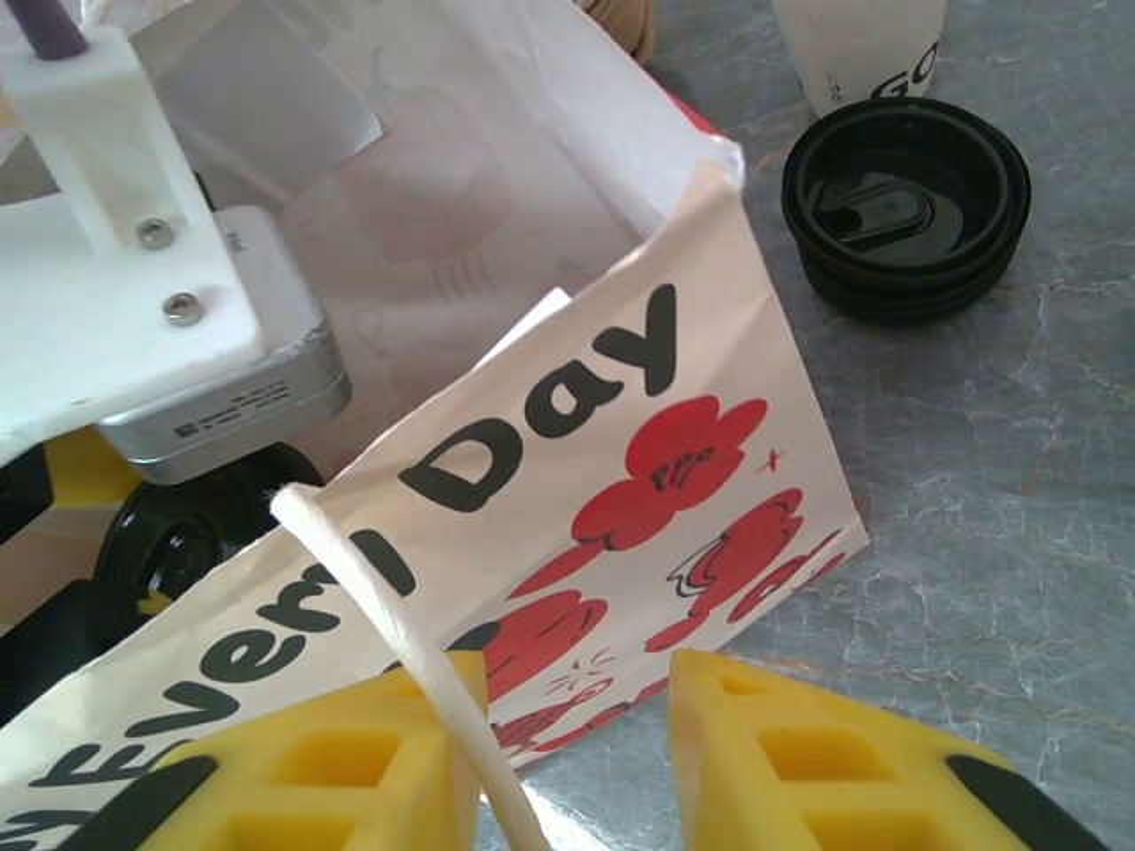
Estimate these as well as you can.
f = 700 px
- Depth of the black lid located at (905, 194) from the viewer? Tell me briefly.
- About 11.4 inches from the camera.
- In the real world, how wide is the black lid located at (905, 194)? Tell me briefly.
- 3.6 inches or so.
